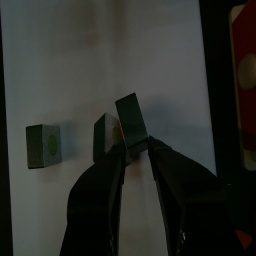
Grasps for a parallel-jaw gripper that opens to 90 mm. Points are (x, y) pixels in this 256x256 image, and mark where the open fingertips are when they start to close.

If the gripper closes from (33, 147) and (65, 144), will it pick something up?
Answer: Yes

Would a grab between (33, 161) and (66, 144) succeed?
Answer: Yes

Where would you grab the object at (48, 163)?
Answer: [[42, 181], [56, 110]]

